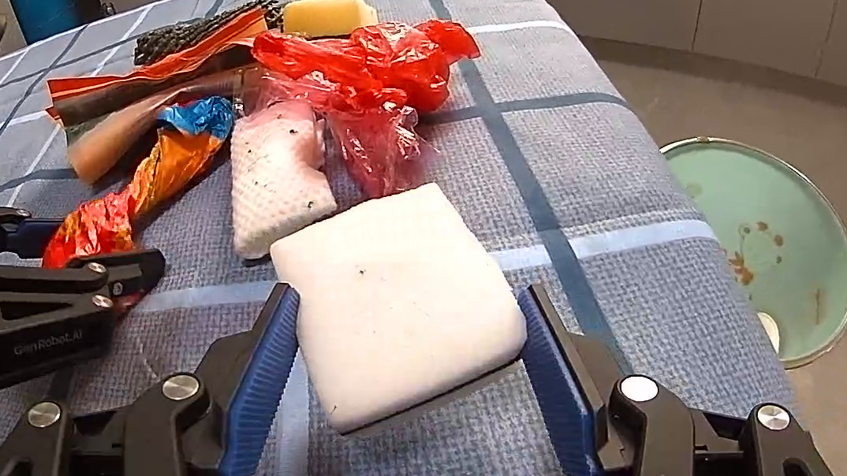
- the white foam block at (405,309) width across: 52 mm.
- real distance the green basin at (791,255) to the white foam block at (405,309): 425 mm.
